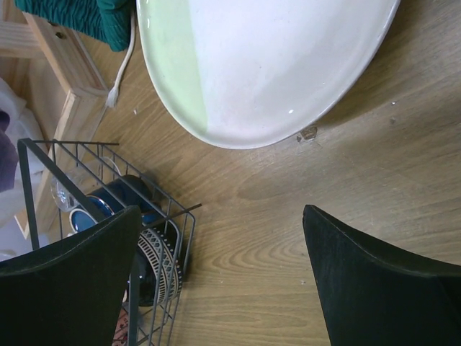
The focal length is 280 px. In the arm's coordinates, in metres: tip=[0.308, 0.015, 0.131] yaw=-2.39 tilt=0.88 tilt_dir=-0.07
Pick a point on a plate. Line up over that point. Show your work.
Plate: pixel (245, 72)
Spot straight below the gripper: (314, 168)
Error right in the image ≈ -0.030 m
Error up in the image ≈ 0.075 m
Image right, in the arm's axes = (cos(yaw), sin(yaw)) = (cos(-2.39), sin(-2.39)) = (-0.731, -0.683)
Image up, in the arm's axes = (-sin(yaw), cos(yaw)) = (0.683, -0.731)
Move = error right × image right + error up × image up = -0.030 × (-0.731, -0.683) + 0.075 × (0.683, -0.731) = (0.073, -0.034) m
Target = tip + move = (0.308, 0.015) + (0.073, -0.034) = (0.381, -0.019) m
Distance to move = √(0.073² + (-0.034)²) = 0.081 m
Lined up before the move (within 0.02 m)? 0.081 ≥ 0.02, so no
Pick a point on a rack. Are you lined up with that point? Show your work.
Rack: pixel (170, 256)
Spot straight below the gripper: (314, 168)
Error right in the image ≈ -0.158 m
Error up in the image ≈ -0.126 m
Image right, in the arm's axes = (cos(yaw), sin(yaw)) = (cos(-2.39), sin(-2.39)) = (-0.731, -0.683)
Image up, in the arm's axes = (-sin(yaw), cos(yaw)) = (0.683, -0.731)
Move = error right × image right + error up × image up = -0.158 × (-0.731, -0.683) + (-0.126) × (0.683, -0.731) = (0.029, 0.200) m
Target = tip + move = (0.308, 0.015) + (0.029, 0.200) = (0.337, 0.215) m
Distance to move = √(0.029² + 0.200²) = 0.202 m
Lined up (within 0.02 m)? 0.202 ≥ 0.02, so no
